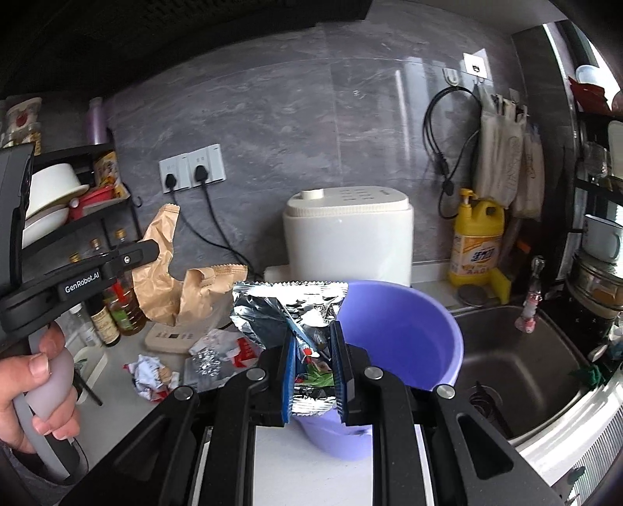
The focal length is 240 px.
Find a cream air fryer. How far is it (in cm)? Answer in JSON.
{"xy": [353, 232], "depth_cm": 30.3}
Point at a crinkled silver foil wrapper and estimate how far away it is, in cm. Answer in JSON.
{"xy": [312, 304], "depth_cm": 13.7}
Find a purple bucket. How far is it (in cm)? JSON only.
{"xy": [409, 336], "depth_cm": 27.6}
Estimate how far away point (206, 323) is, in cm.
46.8
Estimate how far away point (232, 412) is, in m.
0.057
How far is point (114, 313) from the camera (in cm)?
43.9
